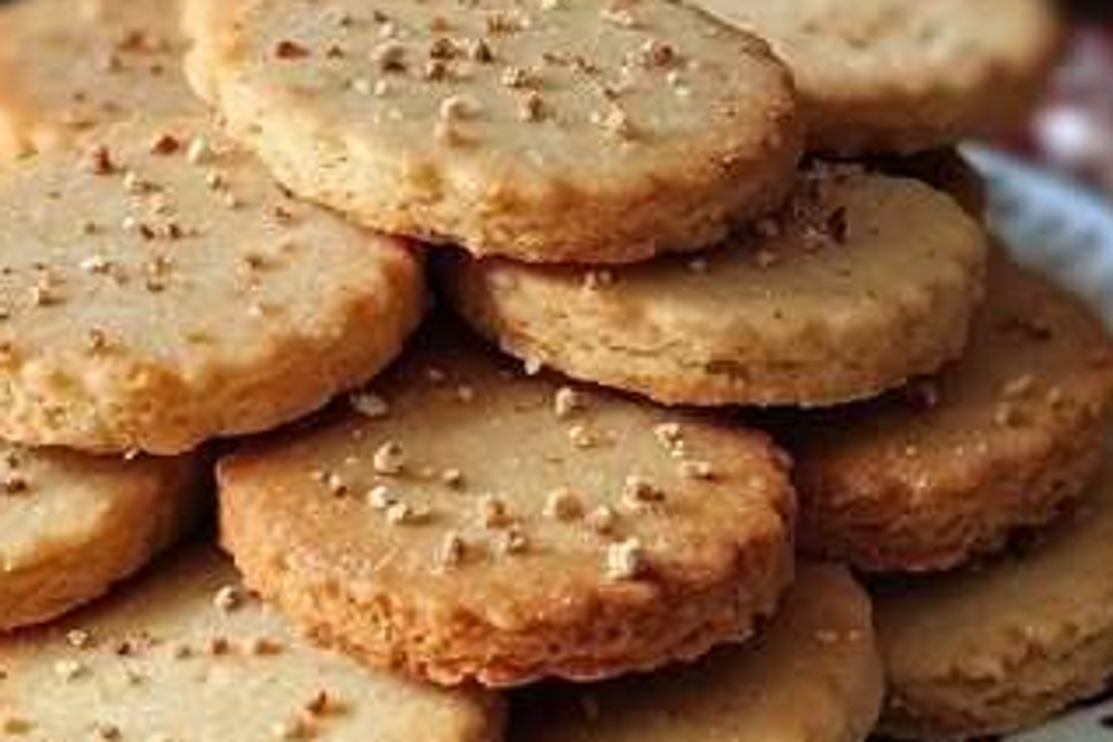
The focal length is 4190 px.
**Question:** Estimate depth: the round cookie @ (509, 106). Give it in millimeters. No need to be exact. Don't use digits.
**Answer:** Five hundred six millimetres

